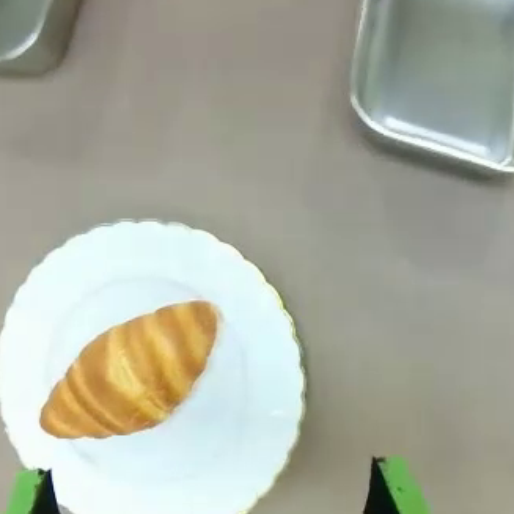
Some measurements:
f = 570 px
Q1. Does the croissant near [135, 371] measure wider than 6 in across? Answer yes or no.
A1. no

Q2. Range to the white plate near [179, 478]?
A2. 15.1 in

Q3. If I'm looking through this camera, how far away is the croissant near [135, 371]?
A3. 13.7 in

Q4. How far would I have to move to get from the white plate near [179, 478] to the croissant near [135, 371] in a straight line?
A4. 3.6 in

